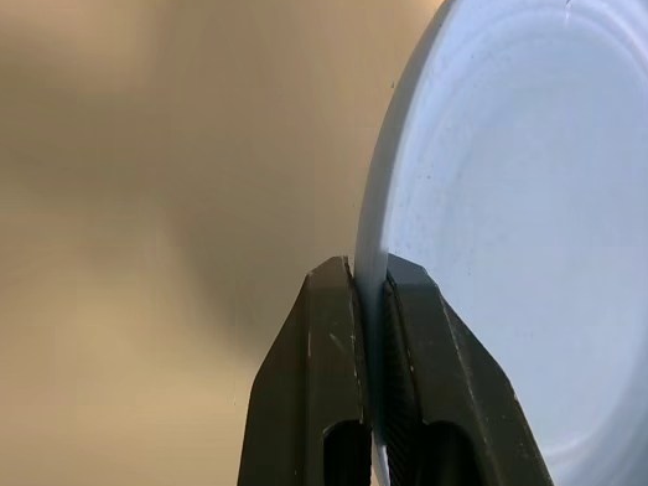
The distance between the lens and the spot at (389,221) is 0.083 m.
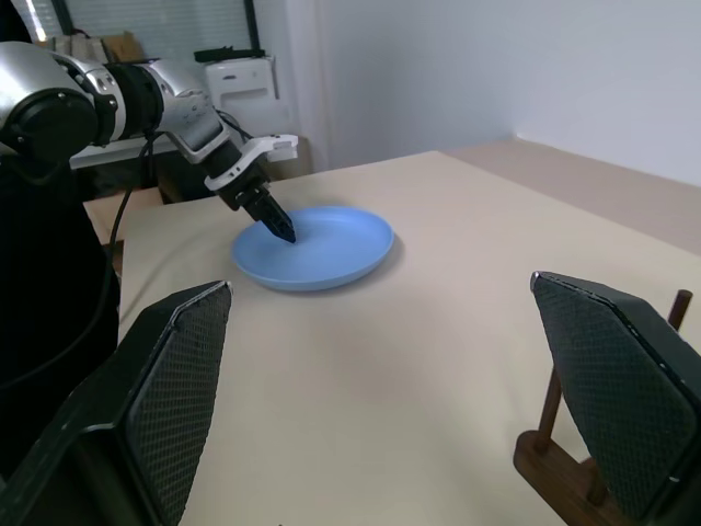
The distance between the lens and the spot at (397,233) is 0.534 m.
